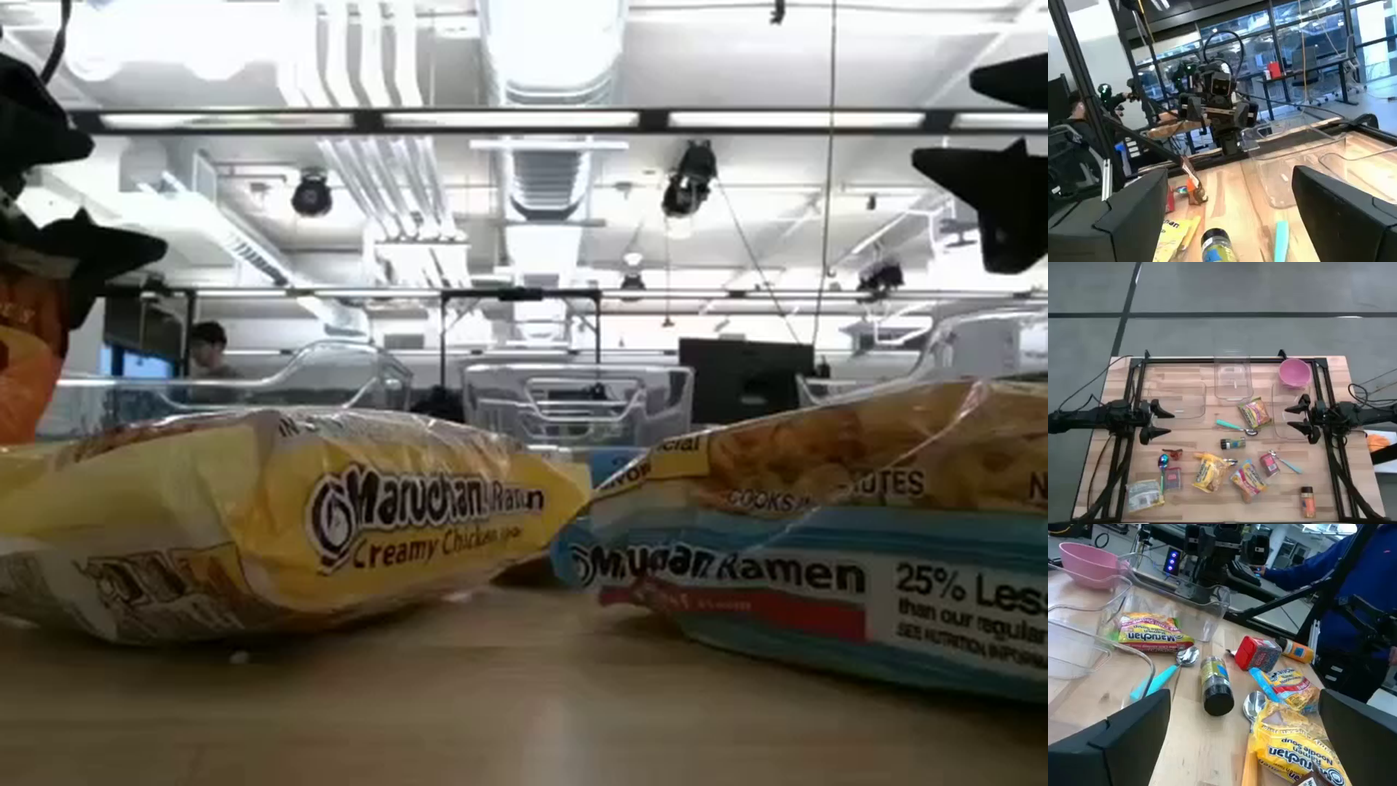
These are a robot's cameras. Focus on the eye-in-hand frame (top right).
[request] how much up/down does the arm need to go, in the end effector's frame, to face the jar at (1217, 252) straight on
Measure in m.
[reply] To bring the jaws onto the jar at (1217, 252) vertically in the wrist view, the gripper should travel 0.20 m down.
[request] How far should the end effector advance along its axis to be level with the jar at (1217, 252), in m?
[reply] Projected onto the approach axis, the distance from the fingertips to the jar at (1217, 252) comes to 0.16 m.
